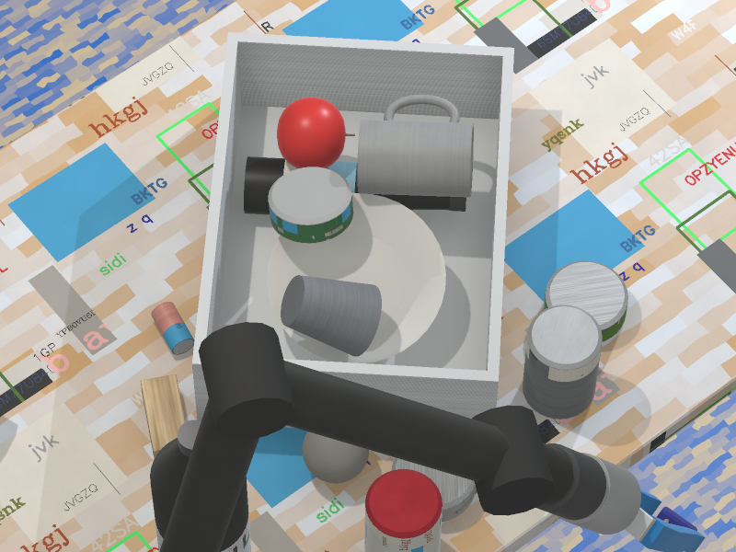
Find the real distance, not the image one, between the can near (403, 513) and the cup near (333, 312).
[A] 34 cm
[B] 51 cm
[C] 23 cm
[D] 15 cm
[C]

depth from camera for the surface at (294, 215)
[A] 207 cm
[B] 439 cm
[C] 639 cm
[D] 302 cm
[D]

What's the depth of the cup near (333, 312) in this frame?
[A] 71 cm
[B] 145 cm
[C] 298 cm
[C]

